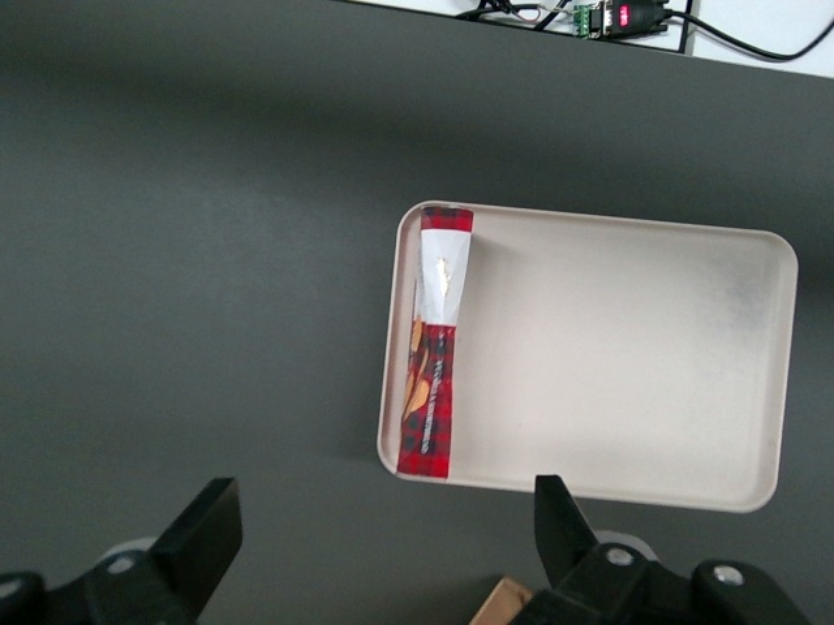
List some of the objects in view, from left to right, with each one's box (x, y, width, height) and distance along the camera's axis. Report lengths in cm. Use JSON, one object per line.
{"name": "beige rectangular tray", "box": [378, 202, 420, 310], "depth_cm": 48.4}
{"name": "red plaid snack packet", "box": [397, 207, 76, 271], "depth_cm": 38.4}
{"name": "green circuit board connector", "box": [573, 5, 19, 34], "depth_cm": 49.6}

